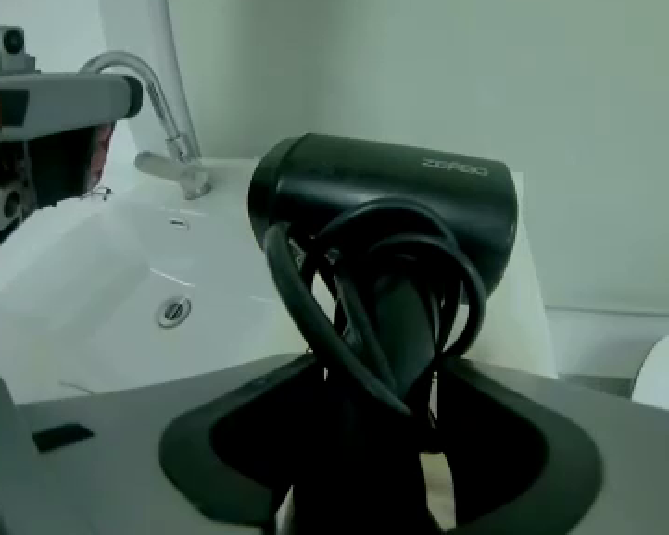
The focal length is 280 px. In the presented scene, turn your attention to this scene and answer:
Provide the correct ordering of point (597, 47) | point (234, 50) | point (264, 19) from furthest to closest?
1. point (234, 50)
2. point (264, 19)
3. point (597, 47)

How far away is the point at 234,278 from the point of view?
0.48m

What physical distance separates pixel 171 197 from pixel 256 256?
8.47 inches

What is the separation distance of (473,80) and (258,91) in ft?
1.39

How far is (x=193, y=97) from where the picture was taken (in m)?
0.59

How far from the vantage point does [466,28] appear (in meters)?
0.29

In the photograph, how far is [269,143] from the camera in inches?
22.95

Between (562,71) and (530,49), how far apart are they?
2.40 inches

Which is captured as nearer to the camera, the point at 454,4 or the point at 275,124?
the point at 454,4

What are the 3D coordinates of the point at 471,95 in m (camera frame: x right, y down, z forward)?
(0.212, -0.272, 0.355)

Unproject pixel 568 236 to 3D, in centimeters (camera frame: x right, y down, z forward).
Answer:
(44.9, -4.7, 42.7)

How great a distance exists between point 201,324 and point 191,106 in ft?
1.73

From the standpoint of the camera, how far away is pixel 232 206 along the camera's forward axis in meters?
0.43

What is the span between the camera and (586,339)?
1.582 ft

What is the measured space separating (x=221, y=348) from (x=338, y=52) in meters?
0.53

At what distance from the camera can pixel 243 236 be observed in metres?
0.42

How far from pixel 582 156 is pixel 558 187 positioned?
0.233ft

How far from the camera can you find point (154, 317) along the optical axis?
1.654 feet

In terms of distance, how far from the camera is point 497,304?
213 mm

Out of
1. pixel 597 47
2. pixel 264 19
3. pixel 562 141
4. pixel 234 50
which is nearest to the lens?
pixel 597 47

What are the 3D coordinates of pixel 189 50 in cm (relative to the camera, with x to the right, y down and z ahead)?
(-35.8, -47.7, 51.2)

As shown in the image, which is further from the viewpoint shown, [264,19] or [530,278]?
[264,19]
